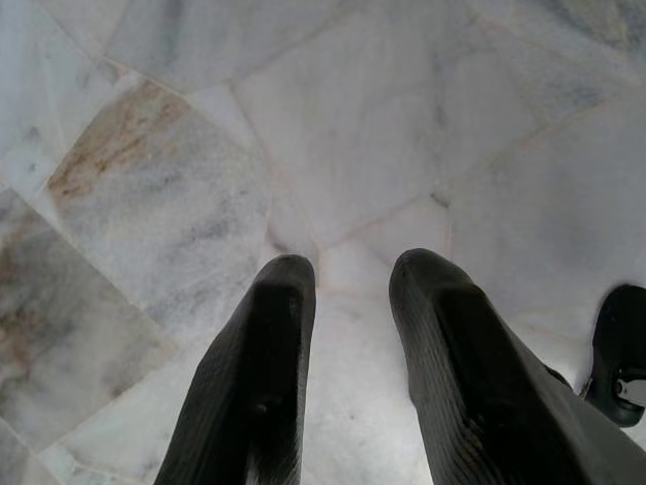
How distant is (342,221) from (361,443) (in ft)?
1.137

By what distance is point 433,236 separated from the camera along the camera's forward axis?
2.115 feet

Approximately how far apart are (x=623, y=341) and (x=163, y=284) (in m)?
0.713

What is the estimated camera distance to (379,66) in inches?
26.31

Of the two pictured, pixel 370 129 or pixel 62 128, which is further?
pixel 62 128

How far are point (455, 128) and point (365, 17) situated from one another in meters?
0.235

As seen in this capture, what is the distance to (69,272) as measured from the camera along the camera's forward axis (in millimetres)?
746

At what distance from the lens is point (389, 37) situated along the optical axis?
66.8 cm

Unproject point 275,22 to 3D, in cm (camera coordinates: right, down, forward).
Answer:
(-8.0, -36.8, 69.9)

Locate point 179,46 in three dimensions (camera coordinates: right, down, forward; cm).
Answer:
(-25.0, -34.1, 72.5)

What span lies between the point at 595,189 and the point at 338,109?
406mm

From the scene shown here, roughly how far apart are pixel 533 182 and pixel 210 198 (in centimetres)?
51.1

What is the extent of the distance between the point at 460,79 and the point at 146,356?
686mm

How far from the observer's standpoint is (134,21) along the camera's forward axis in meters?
0.743

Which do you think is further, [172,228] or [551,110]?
[172,228]

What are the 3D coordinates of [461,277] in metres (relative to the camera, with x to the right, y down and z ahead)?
(0.027, 0.007, 0.081)

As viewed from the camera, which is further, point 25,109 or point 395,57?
point 25,109

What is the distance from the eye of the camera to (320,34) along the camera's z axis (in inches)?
26.99

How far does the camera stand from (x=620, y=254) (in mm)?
607

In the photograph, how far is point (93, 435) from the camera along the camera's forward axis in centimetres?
72.8

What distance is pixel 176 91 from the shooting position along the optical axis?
72.2cm
